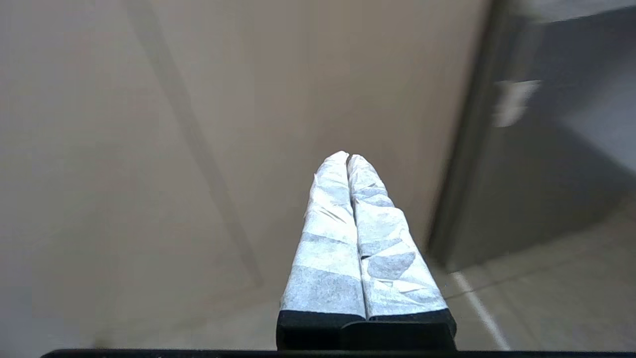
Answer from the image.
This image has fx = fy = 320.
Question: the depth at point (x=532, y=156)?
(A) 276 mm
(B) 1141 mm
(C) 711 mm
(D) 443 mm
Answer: (C) 711 mm

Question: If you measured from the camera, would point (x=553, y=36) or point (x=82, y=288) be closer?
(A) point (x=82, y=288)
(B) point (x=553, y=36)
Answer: (B) point (x=553, y=36)

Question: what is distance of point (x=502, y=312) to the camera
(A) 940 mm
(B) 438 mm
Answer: (A) 940 mm

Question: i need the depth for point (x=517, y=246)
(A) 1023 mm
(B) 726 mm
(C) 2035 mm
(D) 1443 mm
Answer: (A) 1023 mm

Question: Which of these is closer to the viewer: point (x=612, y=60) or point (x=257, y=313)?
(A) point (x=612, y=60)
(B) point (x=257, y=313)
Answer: (A) point (x=612, y=60)

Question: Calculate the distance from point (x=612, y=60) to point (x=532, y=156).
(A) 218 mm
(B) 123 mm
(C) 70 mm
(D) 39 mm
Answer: (A) 218 mm

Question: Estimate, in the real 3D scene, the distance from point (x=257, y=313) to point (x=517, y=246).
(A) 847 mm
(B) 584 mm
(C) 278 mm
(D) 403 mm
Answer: (A) 847 mm

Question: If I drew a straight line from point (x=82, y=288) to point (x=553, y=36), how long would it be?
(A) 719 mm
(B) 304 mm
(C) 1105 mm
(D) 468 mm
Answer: (C) 1105 mm

